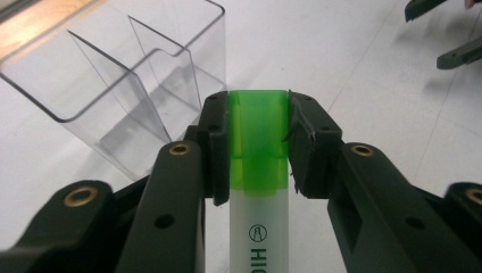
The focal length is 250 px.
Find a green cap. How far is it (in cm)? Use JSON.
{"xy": [258, 106], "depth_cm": 8.9}
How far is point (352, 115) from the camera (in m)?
0.24
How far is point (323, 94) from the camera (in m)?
0.25
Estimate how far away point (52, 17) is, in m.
0.32
